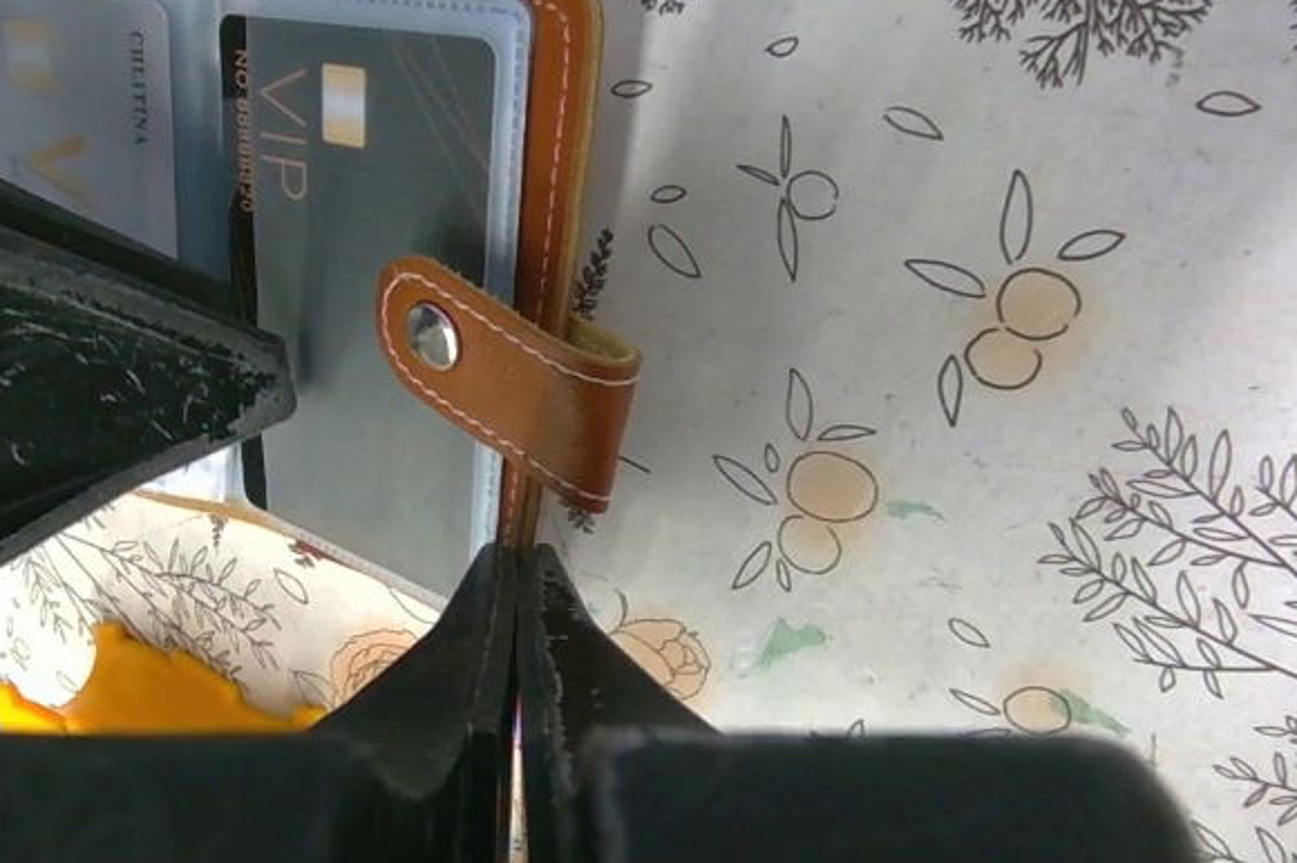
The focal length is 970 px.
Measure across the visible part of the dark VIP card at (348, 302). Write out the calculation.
Real span ≈ 8.6 cm
Edge pixels: (337, 544), (361, 28)
Span in the image = sqrt((361 - 337)^2 + (544 - 28)^2) = 517 px
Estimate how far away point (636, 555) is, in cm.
15.9
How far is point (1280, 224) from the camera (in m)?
0.108
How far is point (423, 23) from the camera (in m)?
0.132
